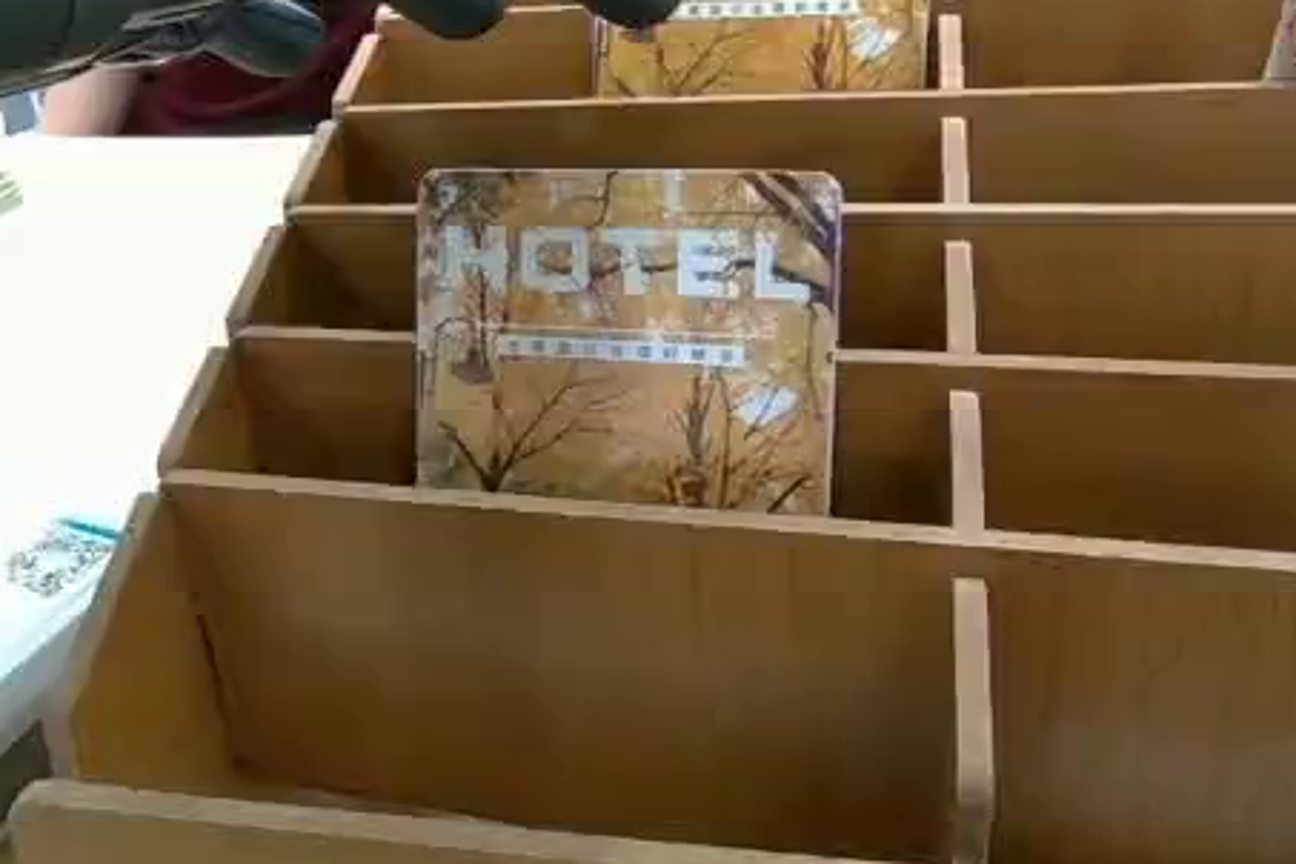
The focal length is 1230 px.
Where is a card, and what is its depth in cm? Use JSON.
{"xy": [622, 287], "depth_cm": 15.5}
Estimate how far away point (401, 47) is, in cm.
22.3
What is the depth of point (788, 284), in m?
0.149
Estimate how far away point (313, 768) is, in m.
0.168
